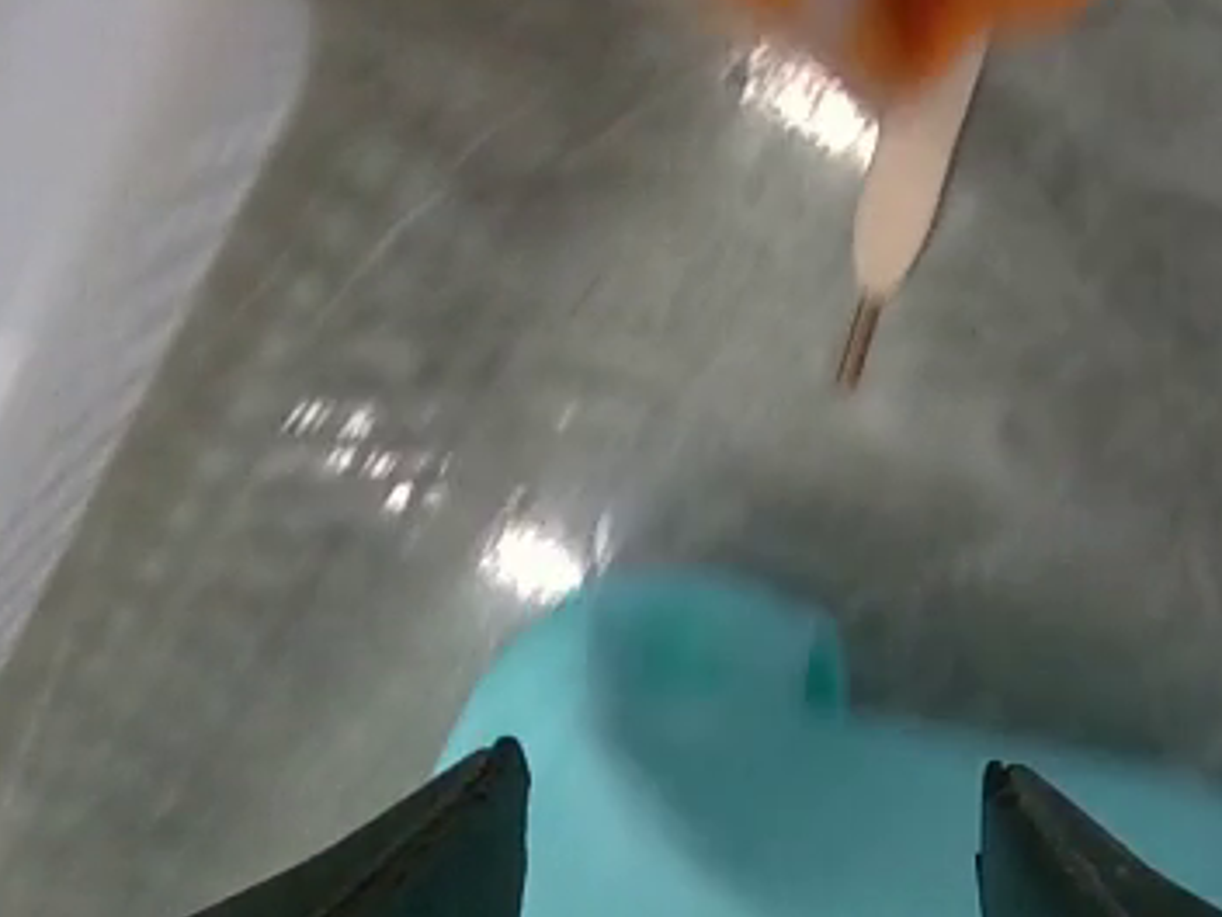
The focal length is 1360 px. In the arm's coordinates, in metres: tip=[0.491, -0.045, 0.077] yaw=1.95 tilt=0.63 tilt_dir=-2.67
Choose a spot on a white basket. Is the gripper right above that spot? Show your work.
White basket: at (1, 19)
Spot straight below the gripper: (794, 646)
Offset right in the picture ≈ -0.113 m
Offset up in the picture ≈ 0.088 m
Picture right, in the arm's axes = (cos(yaw), sin(yaw)) = (cos(1.95), sin(1.95)) = (-0.370, 0.929)
Picture up, in the arm's axes = (-sin(yaw), cos(yaw)) = (-0.929, -0.370)
Move = offset right × picture right + offset up × picture up = -0.113 × (-0.370, 0.929) + 0.088 × (-0.929, -0.370) = (-0.040, -0.138) m
Target = tip + move = (0.491, -0.045) + (-0.040, -0.138) = (0.451, -0.183) m
Distance to move = √((-0.040)² + (-0.138)²) = 0.144 m
Lined up (within 0.02 m)? 0.144 ≥ 0.02, so no
